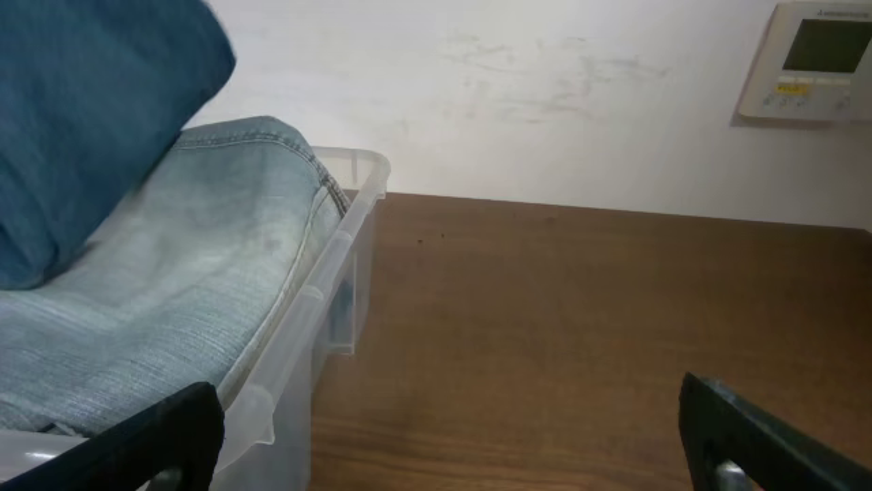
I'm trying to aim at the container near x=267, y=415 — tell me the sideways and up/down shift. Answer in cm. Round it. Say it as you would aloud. Five centimetres to the left; three centimetres down.
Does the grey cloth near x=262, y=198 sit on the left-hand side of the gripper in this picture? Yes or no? Yes.
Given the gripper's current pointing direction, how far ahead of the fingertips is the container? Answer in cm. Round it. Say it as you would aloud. Three centimetres.
